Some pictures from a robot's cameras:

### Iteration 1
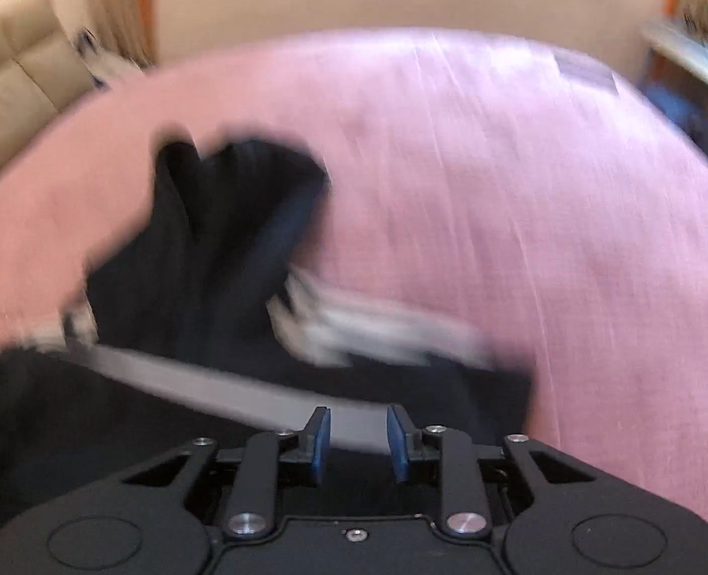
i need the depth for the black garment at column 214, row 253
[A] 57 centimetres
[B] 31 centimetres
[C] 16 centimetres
[B]

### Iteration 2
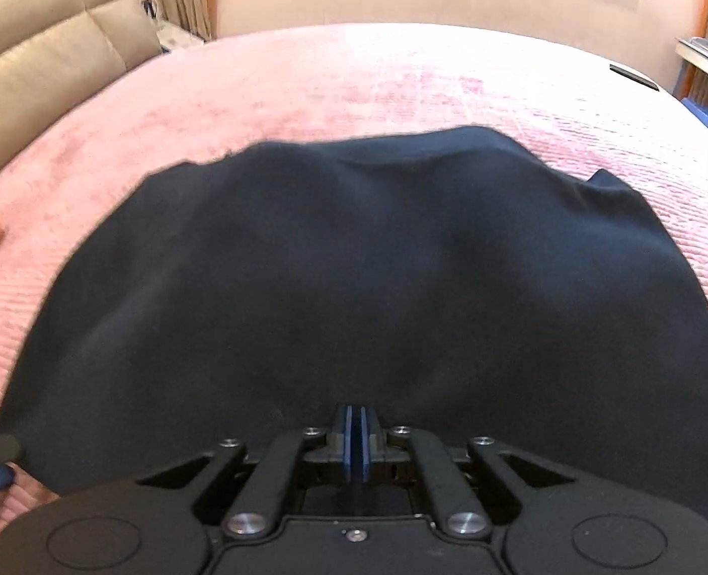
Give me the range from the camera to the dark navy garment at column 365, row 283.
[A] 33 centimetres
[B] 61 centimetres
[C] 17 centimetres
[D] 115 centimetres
[C]
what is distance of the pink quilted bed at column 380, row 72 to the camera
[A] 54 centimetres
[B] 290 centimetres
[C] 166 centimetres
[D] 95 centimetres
[A]
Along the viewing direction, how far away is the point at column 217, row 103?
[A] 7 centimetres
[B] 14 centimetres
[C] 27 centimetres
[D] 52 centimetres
[D]
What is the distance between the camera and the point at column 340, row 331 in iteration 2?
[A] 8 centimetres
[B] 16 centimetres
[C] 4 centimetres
[B]
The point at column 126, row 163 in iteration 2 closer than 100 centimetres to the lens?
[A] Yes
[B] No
[A]
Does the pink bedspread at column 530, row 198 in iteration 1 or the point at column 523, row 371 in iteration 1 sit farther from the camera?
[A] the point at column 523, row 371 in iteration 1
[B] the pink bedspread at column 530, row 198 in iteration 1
[B]
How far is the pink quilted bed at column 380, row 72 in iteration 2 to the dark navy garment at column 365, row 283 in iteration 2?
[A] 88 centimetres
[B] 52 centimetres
[B]
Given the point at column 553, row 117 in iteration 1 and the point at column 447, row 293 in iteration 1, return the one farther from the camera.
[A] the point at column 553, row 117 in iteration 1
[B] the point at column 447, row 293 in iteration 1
[A]
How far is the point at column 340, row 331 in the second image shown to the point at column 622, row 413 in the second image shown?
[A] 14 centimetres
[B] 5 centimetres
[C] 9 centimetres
[A]
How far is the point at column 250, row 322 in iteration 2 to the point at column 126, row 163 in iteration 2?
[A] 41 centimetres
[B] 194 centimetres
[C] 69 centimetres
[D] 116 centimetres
[A]
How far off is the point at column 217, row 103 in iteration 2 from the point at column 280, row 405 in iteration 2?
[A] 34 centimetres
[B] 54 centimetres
[B]
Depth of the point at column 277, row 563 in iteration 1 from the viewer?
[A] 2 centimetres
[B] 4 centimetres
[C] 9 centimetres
[B]
